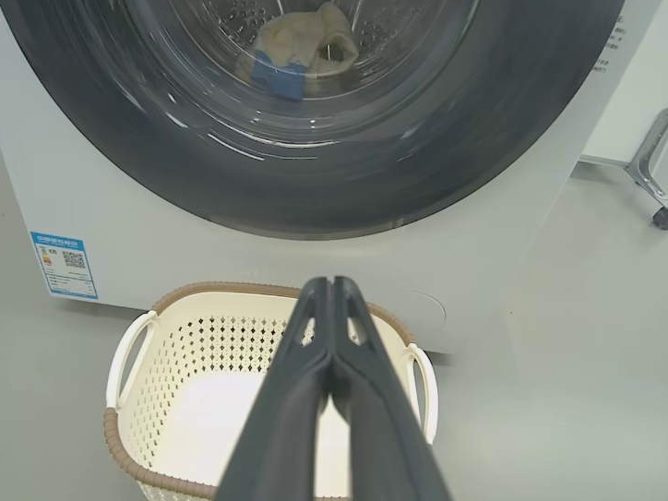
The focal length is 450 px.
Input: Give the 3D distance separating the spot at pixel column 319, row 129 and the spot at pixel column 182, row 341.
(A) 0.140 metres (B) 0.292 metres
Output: B
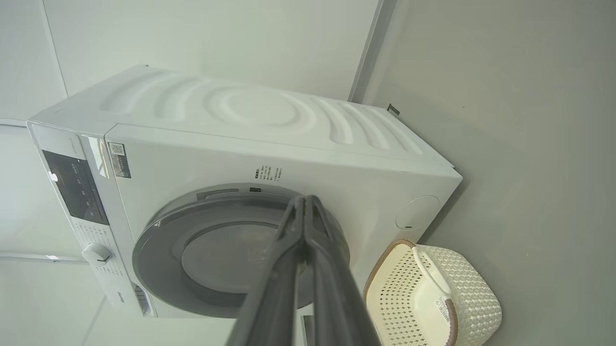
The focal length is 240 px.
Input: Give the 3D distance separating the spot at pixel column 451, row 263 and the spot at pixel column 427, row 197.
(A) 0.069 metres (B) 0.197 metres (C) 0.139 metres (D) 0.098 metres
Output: C
